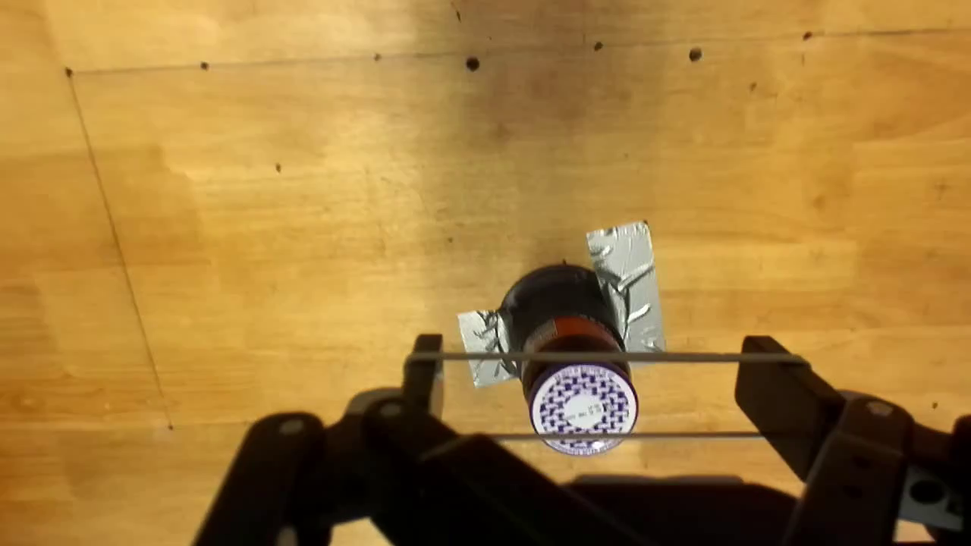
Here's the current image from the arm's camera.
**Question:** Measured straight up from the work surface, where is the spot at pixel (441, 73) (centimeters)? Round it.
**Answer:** 0 centimetres.

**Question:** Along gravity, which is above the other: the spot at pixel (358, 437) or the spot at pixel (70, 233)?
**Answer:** The spot at pixel (358, 437).

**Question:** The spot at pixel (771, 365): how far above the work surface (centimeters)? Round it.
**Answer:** 30 centimetres.

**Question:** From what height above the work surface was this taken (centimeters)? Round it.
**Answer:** 43 centimetres.

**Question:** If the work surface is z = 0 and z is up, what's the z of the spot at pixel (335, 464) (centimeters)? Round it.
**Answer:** 34 centimetres.

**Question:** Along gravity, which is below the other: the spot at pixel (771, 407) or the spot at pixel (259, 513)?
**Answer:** The spot at pixel (771, 407).

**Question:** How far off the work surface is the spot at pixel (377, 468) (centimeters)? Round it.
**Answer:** 34 centimetres.

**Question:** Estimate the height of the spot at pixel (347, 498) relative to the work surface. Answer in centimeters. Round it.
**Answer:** 34 centimetres.

